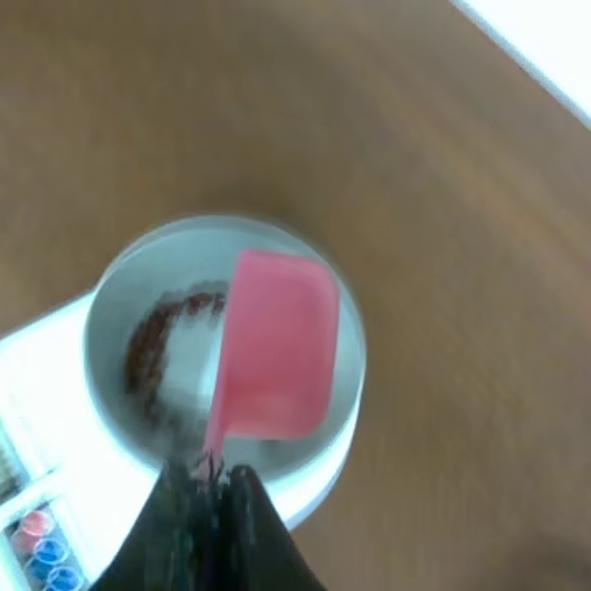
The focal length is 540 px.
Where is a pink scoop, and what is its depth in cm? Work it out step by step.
Position in the image: (273, 394)
Opposite edges: (265, 438), (293, 256)
Apparent size = √((293 - 265)² + (438 - 256)²) = 184 px
True size ≈ 3.9 cm
Distance from the camera = focal length × true size / apparent size = 540 × 3.9 / 184 = 11.4 cm
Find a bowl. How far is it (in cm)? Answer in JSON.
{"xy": [181, 256], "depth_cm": 26.1}
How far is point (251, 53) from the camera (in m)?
0.401
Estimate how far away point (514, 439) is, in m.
0.309
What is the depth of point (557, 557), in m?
0.287
